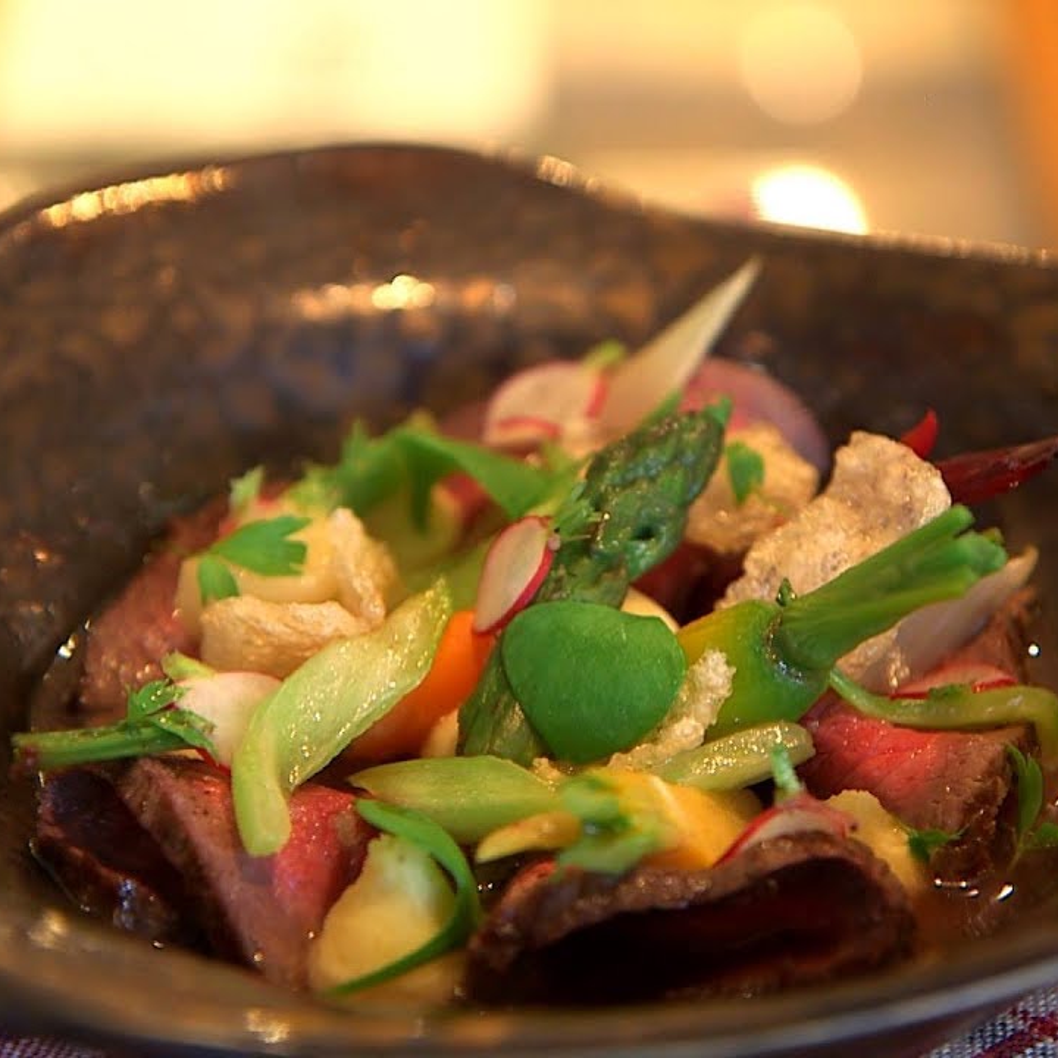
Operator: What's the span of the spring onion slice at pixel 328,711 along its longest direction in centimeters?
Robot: Tip to tip, the spring onion slice at pixel 328,711 measures about 3.9cm.
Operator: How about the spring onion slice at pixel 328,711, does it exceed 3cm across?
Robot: No
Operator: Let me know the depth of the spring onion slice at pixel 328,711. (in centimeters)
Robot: The depth of the spring onion slice at pixel 328,711 is 31.1cm.
